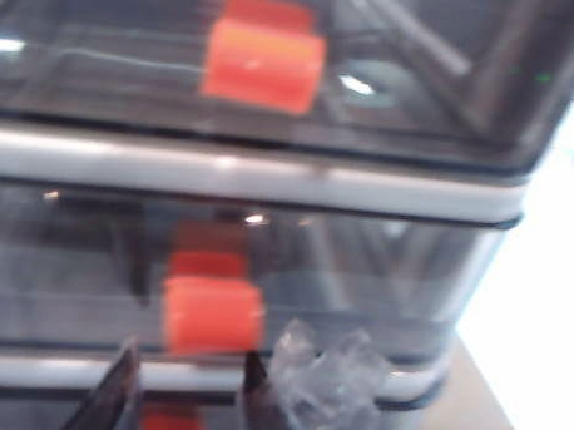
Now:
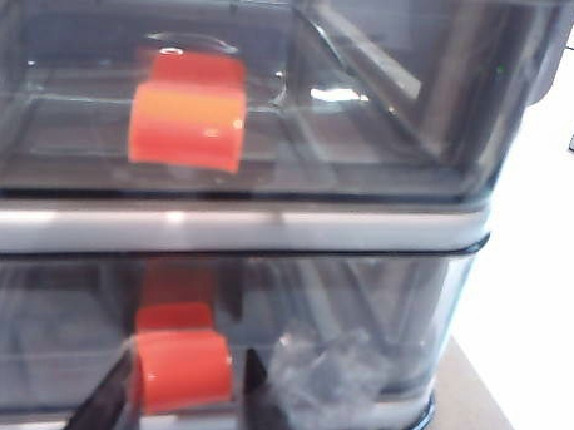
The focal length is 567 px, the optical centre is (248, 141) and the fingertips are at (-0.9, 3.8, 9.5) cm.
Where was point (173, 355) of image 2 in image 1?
[202, 301]
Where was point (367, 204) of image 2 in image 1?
[415, 168]
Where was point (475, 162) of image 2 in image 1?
[521, 139]
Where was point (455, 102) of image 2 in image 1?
[510, 73]
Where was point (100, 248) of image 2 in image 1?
[147, 185]
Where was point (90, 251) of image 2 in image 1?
[135, 187]
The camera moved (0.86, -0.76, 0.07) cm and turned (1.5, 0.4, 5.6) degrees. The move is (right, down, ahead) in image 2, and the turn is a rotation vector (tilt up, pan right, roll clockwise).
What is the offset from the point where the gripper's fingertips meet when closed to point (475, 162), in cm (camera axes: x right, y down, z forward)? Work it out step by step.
Same point in image 1: (521, 139)
Lens distortion: small
Corrected for the turn = (521, 139) rotated by (-1.5, -0.4, -5.6) degrees = (515, 127)
Shift in x = 515 - 475 = 40 px
Pixels from centre = 515 - 248 = 267 px
Depth = (focal length * move right - pixels from centre * move ahead) / shift = (567 * 0.86 - 267 * 0.07) / 40 = (487.62 - 18.69) / 40 = 468.93 / 40 = 11.7 cm
Right of the camera = (x - centre x) * depth / focal length = (475 - 248) * 11.7 / 567 = 4.7 cm
Down from the camera = (y - centre y) * depth / focal length = (162 - 141) * 11.7 / 567 = 0.4 cm
From the fingertips = (right, down, depth) - fingertips = (4.7, 0.4, 11.7) - (-0.9, 3.8, 9.5) = (5.6, -3.4, 2.2) cm
Would closing now pinch that exact spot? no
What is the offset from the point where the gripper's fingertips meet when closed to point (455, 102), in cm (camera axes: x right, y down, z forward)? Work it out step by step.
Same point in image 1: (510, 73)
Lens distortion: small
Corrected for the turn = (510, 73) rotated by (-1.5, -0.4, -5.6) degrees = (497, 63)
Shift in x = 497 - 455 = 42 px
Pixels from centre = 497 - 248 = 249 px
Depth = (focal length * move right - pixels from centre * move ahead) / shift = (567 * 0.86 - 249 * 0.07) / 42 = (487.62 - 17.43) / 42 = 470.19 / 42 = 11.2 cm
Right of the camera = (x - centre x) * depth / focal length = (455 - 248) * 11.2 / 567 = 4.1 cm
Down from the camera = (y - centre y) * depth / focal length = (102 - 141) * 11.2 / 567 = -0.8 cm
From the fingertips = (right, down, depth) - fingertips = (4.1, -0.8, 11.2) - (-0.9, 3.8, 9.5) = (5.0, -4.6, 1.7) cm
Would closing now pinch that exact spot? no
